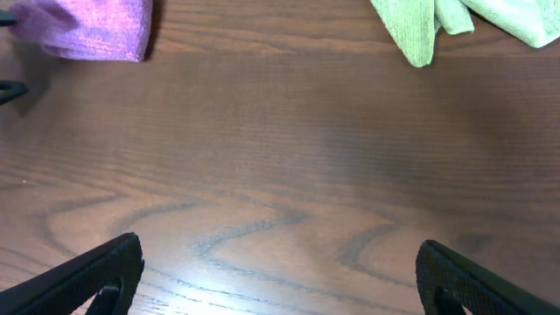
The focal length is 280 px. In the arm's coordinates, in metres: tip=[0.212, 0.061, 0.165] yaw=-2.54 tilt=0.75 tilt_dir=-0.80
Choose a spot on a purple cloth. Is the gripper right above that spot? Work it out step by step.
Purple cloth: pixel (92, 30)
Where the gripper would land: (308, 252)
Gap right in the image ≈ -0.242 m
Gap up in the image ≈ 0.245 m
Image right, in the arm's axes = (cos(yaw), sin(yaw)) = (cos(-2.54), sin(-2.54)) = (-0.824, -0.566)
Image up, in the arm's axes = (-sin(yaw), cos(yaw)) = (0.566, -0.824)
Move = gap right × image right + gap up × image up = -0.242 × (-0.824, -0.566) + 0.245 × (0.566, -0.824) = (0.338, -0.065) m
Target = tip + move = (0.212, 0.061) + (0.338, -0.065) = (0.550, -0.004) m
Length of the move = √(0.338² + (-0.065)²) = 0.344 m
Lined up (within 0.02 m)? 0.344 ≥ 0.02, so no
